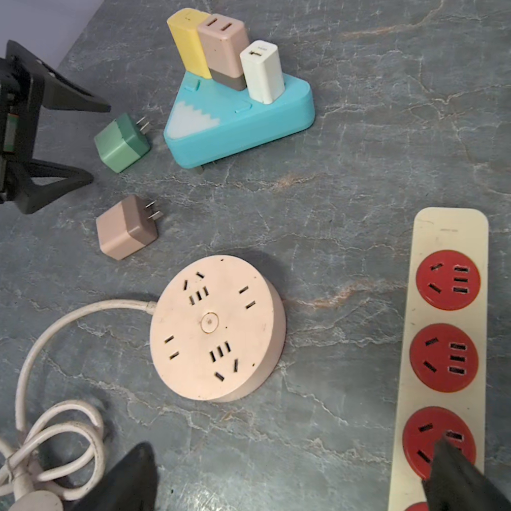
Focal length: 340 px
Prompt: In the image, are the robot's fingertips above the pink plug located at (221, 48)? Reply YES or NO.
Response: NO.

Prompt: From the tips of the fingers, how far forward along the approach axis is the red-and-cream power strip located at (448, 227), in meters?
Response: In the gripper's forward direction, the gap from the tips to the red-and-cream power strip measures 0.152 meters.

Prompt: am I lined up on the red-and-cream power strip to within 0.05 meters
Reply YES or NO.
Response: NO.

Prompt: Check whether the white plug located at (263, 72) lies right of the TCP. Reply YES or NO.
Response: NO.

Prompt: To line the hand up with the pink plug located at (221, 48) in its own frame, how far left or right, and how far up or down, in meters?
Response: In the gripper frame, pointing the fingers straight at the pink plug located at (221, 48) calls for a shift of 0.057 meters left and 0.116 meters up.

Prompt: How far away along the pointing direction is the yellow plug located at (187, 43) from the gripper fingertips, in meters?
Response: The forward offset of the yellow plug located at (187, 43) from the gripper's fingertips along the tool axis is 0.291 meters.

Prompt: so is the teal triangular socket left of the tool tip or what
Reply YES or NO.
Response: YES.

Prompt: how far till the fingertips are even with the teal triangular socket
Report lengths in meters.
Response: The along-axis distance from the fingertips to the teal triangular socket works out to 0.251 meters.

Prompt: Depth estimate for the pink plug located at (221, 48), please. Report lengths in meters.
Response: In this image, the depth of the pink plug located at (221, 48) is roughly 0.279 meters.

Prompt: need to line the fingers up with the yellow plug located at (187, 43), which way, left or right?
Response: To center on the yellow plug located at (187, 43), the arm must translate left.

